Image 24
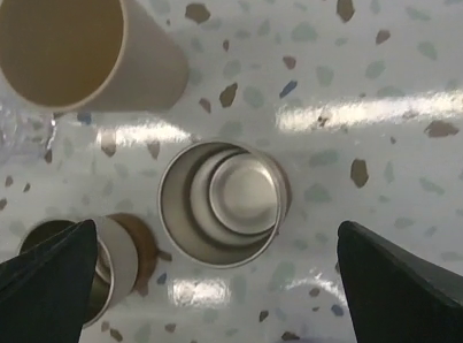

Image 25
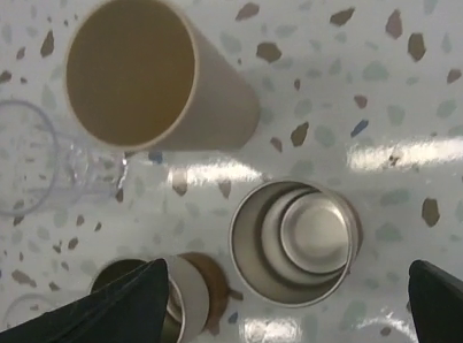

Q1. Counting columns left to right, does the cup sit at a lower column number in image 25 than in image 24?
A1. no

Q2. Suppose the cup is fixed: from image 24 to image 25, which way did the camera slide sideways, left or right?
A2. left

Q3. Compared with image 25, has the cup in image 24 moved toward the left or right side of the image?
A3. left

